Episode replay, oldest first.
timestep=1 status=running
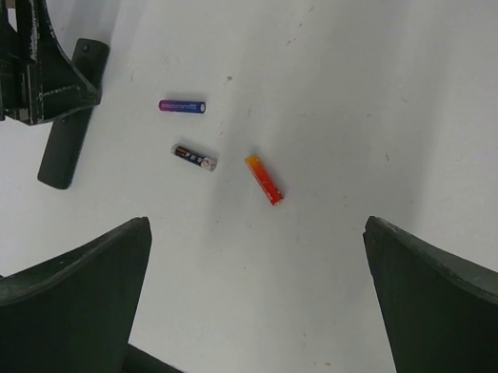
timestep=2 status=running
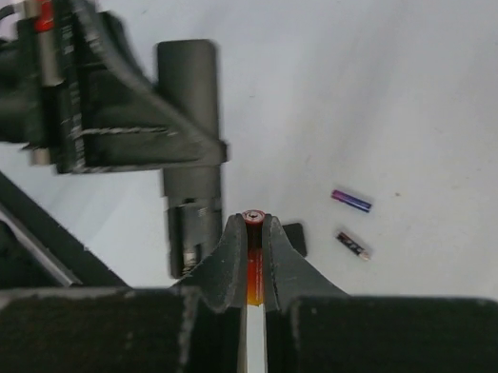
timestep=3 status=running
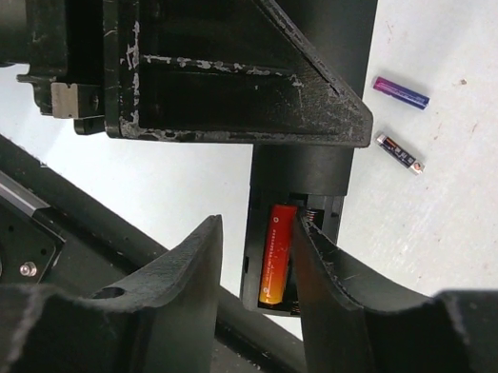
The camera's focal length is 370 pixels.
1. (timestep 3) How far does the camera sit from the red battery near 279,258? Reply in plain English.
The red battery near 279,258 is at a depth of 0.15 metres.
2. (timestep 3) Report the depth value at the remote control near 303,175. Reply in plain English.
From where the picture was taken, the remote control near 303,175 is about 0.14 metres away.
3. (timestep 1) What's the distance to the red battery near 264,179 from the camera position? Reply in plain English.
The red battery near 264,179 lies at roughly 0.28 metres from the camera.
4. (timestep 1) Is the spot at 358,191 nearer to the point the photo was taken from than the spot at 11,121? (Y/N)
Y.
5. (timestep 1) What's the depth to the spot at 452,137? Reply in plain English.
The range from the camera to the spot at 452,137 is 0.24 metres.
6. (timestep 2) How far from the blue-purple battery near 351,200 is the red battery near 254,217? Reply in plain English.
Straight-line distance, the red battery near 254,217 to the blue-purple battery near 351,200: 0.27 metres.
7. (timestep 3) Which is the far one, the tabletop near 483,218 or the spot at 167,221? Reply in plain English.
Between the tabletop near 483,218 and the spot at 167,221, the one lying at greater depth is the spot at 167,221.
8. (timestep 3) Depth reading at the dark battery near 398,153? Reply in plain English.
Looking through the camera, the dark battery near 398,153 is about 0.28 metres away.
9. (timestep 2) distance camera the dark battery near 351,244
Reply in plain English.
In camera coordinates, the dark battery near 351,244 has a depth of 0.37 metres.
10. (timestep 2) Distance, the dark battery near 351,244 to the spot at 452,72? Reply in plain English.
The direct distance between the dark battery near 351,244 and the spot at 452,72 works out to 0.23 metres.
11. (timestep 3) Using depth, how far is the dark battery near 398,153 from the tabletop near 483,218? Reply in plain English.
The dark battery near 398,153 and the tabletop near 483,218 are 0.08 metres apart.
